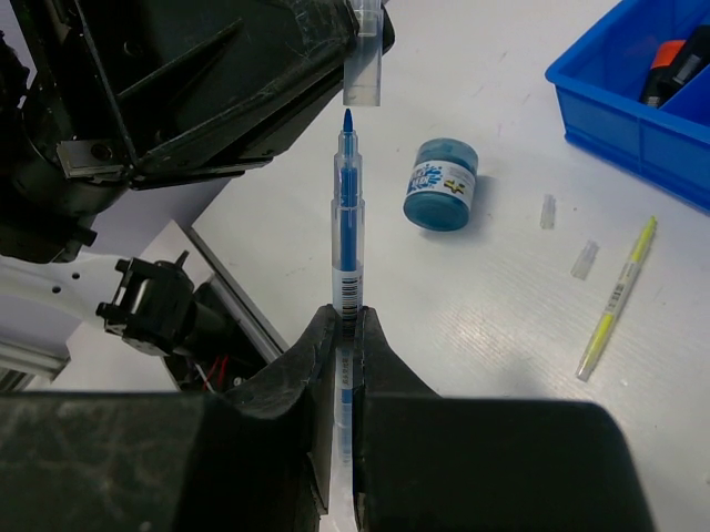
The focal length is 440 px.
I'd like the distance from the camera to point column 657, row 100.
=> 376 millimetres.
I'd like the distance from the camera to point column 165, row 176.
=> 150 millimetres.
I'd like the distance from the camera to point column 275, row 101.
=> 119 millimetres.
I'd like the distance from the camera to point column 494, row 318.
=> 378 millimetres.
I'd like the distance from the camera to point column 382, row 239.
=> 485 millimetres.
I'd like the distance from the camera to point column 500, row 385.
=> 349 millimetres.
